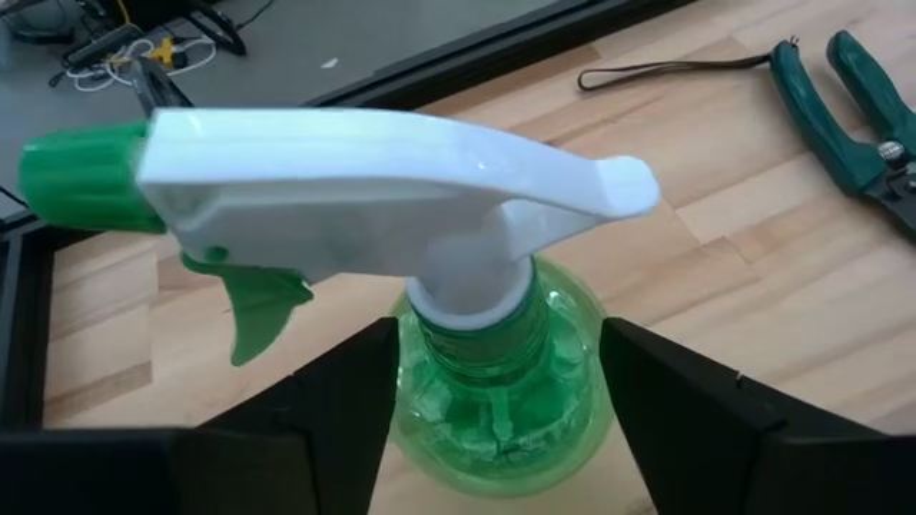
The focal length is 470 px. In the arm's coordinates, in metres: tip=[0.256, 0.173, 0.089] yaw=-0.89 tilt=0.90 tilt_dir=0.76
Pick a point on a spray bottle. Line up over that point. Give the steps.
Spray bottle: pixel (301, 195)
Going straight down, the gripper lands at: (504, 342)
Offset right in the picture ≈ -0.028 m
Offset up in the picture ≈ 0.001 m
Picture right, in the arm's axes = (cos(yaw), sin(yaw)) = (cos(-0.89), sin(-0.89)) = (0.629, -0.777)
Picture up, in the arm's axes = (-sin(yaw), cos(yaw)) = (0.777, 0.629)
Move = offset right * picture right + offset up * picture up = -0.028 * (0.629, -0.777) + 0.001 * (0.777, 0.629) = (-0.017, 0.022) m
New position = tip + move = (0.256, 0.173) + (-0.017, 0.022) = (0.239, 0.195) m
Distance to move = sqrt((-0.017)^2 + 0.022^2) = 0.028 m
Lined up before moving (within 0.02 m)? 0.028 >= 0.02, so no
